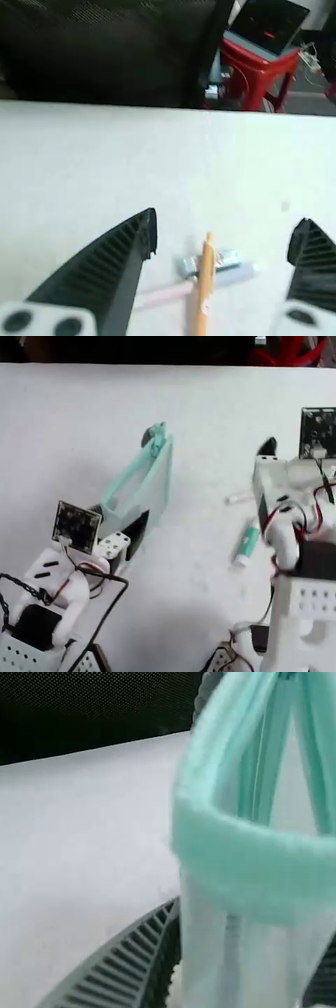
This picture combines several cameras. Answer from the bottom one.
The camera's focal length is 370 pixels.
Is it the case that the spot at (142, 807) lies farther from the camera than the spot at (2, 994)? (Y/N)
=> Y
How far are the spot at (61, 898) and the spot at (29, 927) from each other?
=> ~2.5 centimetres
What's the range from the camera to the spot at (64, 886)?
=> ~26.0 centimetres
